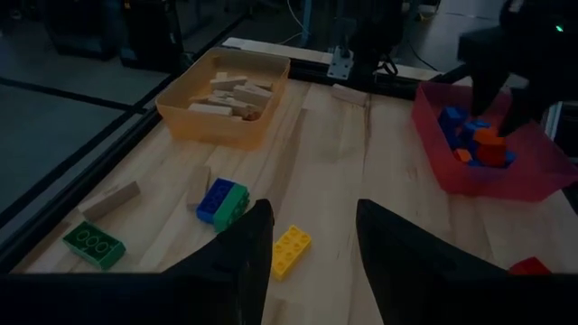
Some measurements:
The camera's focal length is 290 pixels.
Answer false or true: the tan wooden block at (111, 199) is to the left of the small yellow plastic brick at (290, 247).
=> True.
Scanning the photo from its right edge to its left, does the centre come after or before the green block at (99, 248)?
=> Before.
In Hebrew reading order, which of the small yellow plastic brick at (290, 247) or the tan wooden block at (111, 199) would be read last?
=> The tan wooden block.
